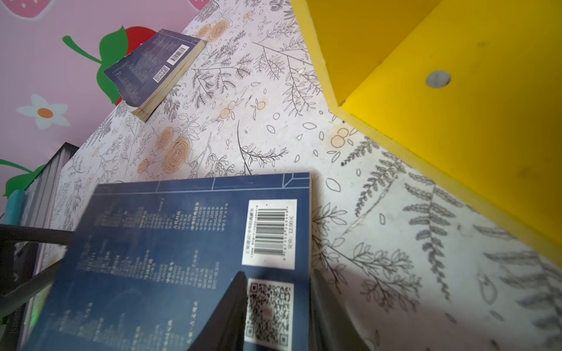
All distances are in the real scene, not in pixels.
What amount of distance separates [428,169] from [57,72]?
538 millimetres

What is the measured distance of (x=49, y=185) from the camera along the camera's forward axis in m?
0.355

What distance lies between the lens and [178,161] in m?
0.195

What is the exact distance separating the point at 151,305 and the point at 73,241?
0.095 metres

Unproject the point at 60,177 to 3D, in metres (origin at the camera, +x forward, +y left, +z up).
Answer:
(0.345, 0.381, -0.011)

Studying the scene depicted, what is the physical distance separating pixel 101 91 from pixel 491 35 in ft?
1.773

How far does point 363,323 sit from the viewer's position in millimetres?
84

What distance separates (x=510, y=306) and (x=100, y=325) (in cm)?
19.6

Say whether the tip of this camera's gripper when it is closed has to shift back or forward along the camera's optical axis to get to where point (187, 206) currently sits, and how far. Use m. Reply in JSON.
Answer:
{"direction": "forward", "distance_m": 0.037}

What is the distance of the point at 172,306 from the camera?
107 mm

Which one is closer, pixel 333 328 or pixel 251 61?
pixel 333 328

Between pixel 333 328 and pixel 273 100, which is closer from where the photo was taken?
pixel 333 328

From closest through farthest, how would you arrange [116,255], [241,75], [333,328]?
[333,328] < [116,255] < [241,75]

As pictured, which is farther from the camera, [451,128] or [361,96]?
[361,96]

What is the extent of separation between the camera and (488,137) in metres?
0.079

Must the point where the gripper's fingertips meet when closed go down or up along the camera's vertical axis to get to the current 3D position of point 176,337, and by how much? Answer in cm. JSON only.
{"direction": "down", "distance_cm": 3.0}

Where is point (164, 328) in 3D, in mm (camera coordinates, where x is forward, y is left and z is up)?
(105, 61, -78)

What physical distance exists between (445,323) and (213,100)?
22.4 cm

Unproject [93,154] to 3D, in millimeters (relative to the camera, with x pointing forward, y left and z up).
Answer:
(316, 296, 26)

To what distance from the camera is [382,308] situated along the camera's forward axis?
0.272 ft

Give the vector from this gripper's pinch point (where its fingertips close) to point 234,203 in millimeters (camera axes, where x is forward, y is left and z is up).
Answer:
(26, 25, 32)

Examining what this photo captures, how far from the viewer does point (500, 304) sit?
69mm

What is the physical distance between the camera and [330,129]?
0.421 feet

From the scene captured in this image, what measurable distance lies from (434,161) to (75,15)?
508 mm

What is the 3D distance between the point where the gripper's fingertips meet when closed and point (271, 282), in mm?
3

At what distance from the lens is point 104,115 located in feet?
1.345

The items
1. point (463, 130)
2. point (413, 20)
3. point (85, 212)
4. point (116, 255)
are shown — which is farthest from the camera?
point (85, 212)
